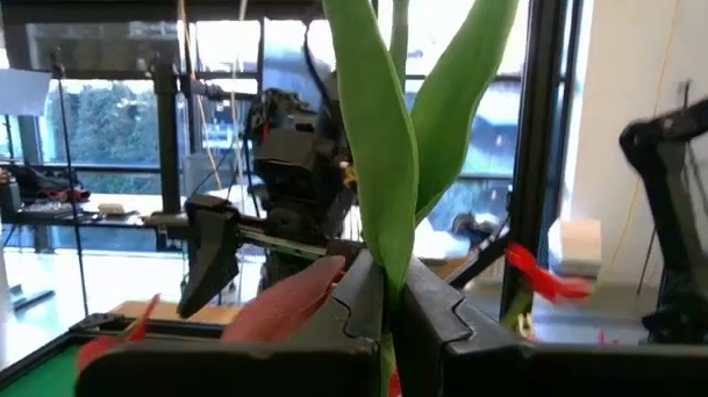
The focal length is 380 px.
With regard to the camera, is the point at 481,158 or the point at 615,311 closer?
the point at 615,311

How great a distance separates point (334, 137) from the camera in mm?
295

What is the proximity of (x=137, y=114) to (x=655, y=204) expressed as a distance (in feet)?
12.213

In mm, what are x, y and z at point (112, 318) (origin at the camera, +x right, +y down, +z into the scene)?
(-459, 229, 706)

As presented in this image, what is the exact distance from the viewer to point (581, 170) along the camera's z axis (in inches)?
107.51

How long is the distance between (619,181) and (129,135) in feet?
13.081

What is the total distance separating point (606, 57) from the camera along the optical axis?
2.596 m

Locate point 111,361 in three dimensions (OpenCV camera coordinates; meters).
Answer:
(-0.025, 0.017, 0.038)

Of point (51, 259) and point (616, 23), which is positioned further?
point (51, 259)

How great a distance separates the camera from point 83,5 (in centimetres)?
312.5

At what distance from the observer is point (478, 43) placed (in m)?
0.100

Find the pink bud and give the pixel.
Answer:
(283,311)

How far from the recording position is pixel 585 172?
2724 millimetres

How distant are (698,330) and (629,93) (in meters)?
2.649

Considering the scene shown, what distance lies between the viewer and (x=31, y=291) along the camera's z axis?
2822 millimetres

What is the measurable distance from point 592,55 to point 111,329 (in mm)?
3141

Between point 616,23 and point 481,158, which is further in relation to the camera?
point 481,158

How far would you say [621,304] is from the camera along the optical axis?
225.4 cm
